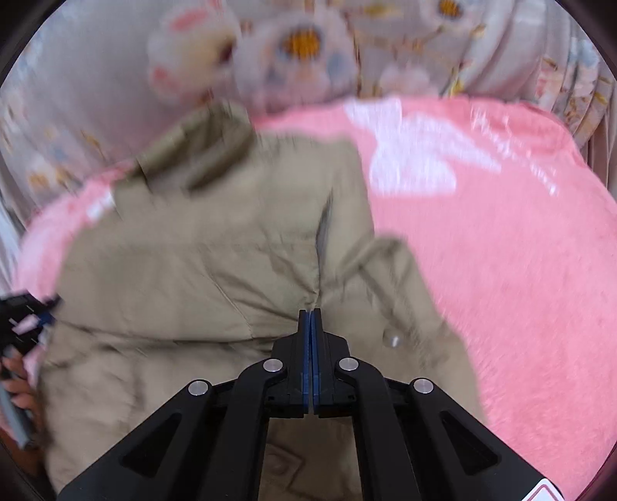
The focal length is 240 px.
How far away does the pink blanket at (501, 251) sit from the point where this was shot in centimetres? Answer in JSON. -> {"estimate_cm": 17.0}
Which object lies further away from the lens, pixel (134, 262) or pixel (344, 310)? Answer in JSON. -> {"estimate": "pixel (134, 262)"}
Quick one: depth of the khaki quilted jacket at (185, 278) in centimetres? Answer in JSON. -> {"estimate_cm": 17.7}
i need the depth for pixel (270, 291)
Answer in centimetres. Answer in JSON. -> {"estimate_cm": 15.7}
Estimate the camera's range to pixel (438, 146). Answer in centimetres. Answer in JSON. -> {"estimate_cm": 28.5}
